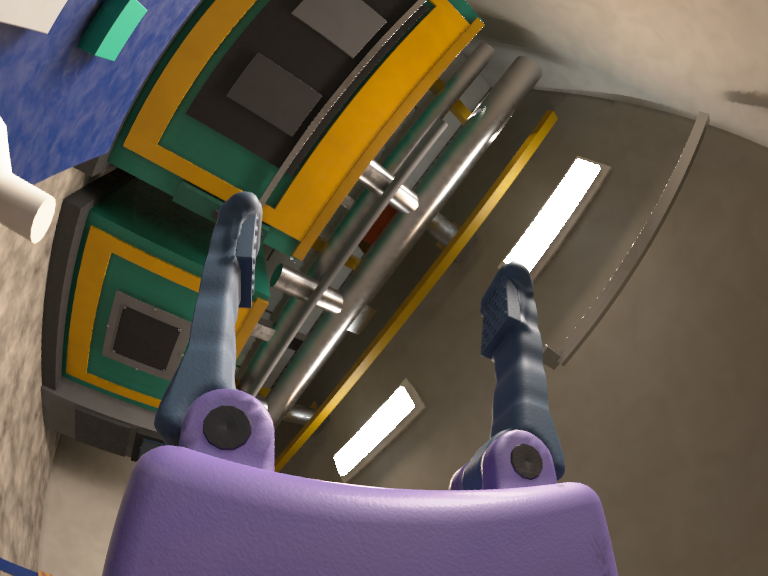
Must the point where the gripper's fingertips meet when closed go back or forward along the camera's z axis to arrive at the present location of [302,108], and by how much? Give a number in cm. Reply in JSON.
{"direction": "forward", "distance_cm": 229.5}

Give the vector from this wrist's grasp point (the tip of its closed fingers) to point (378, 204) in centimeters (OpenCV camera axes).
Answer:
(-6.0, -91.2, 338.7)

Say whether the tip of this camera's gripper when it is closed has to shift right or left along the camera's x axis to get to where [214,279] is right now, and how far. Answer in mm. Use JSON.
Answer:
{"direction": "left", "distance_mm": 46}

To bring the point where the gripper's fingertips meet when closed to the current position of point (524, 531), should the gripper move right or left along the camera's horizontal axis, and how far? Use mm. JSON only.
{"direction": "right", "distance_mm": 24}

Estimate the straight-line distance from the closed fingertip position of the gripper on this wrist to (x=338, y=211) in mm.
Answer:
5944

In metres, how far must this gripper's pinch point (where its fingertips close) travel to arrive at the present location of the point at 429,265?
4.867

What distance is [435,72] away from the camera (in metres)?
2.679

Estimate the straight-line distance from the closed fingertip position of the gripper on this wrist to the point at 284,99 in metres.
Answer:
2.829

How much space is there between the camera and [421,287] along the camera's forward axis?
13.071 feet

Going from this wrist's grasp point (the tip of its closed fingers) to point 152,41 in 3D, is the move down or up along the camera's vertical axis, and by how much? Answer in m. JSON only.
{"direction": "up", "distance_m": 0.638}

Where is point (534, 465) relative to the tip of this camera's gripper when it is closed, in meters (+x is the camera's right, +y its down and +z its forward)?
(0.035, 0.055, -0.074)

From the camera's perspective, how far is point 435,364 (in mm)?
4101

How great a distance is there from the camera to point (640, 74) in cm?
245.9

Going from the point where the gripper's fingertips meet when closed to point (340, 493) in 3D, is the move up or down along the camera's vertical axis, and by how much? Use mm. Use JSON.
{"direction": "down", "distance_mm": 44}

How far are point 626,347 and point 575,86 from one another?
393.0 cm

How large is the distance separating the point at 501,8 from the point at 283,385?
6.373 m

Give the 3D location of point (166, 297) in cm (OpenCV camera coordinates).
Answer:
(-223.7, 9.8, 282.0)

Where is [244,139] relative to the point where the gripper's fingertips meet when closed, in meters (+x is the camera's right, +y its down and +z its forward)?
(-1.195, -1.258, 2.270)

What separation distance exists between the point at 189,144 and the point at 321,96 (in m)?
1.220

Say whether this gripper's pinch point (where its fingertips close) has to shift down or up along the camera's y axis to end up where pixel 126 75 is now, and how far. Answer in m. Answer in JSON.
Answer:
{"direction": "up", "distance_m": 0.534}
